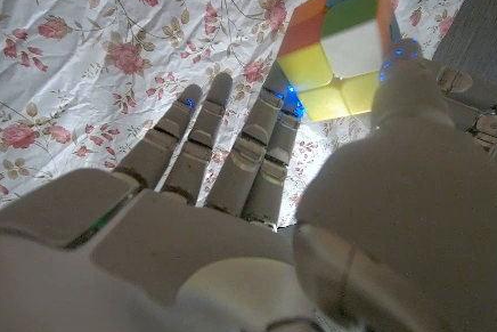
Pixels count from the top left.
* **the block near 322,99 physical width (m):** 0.020
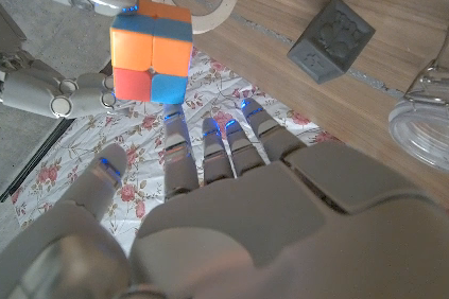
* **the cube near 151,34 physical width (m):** 0.047
